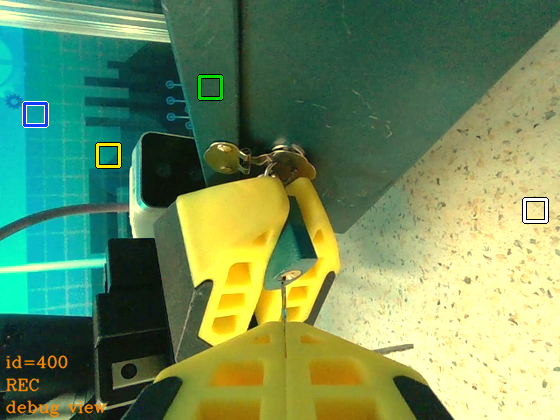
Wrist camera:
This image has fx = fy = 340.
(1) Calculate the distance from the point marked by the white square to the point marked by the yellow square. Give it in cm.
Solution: Measured point to point, the point marked by the white square and the point marked by the yellow square are 75.1 centimeters apart.
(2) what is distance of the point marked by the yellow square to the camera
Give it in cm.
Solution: The camera sees the point marked by the yellow square at a depth of 71.0 centimeters.
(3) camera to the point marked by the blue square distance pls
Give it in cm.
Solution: In camera coordinates, the point marked by the blue square has a depth of 67.7 centimeters.
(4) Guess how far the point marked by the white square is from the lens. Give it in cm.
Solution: The depth of the point marked by the white square is 12.1 centimeters.
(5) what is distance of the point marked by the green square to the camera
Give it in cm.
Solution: The camera depth at the point marked by the green square is 8.9 centimeters.
